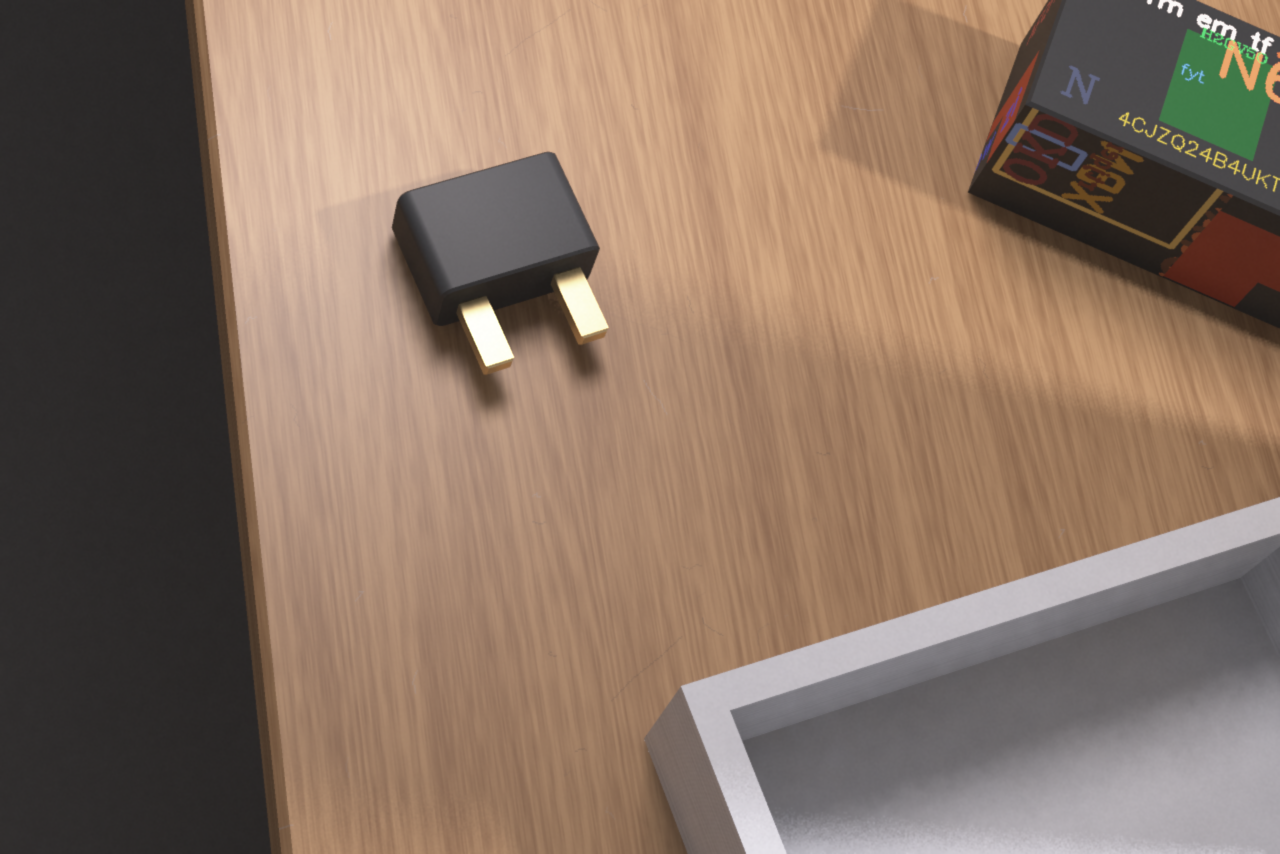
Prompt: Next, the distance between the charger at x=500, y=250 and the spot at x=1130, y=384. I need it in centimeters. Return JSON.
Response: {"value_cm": 14.8}

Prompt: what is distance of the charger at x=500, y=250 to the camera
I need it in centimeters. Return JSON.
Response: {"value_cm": 46.9}

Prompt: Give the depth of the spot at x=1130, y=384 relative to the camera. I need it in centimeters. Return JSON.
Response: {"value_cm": 50.7}

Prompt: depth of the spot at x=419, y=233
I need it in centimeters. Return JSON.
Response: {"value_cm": 46.8}

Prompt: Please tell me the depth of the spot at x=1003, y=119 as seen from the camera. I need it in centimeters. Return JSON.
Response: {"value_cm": 51.0}

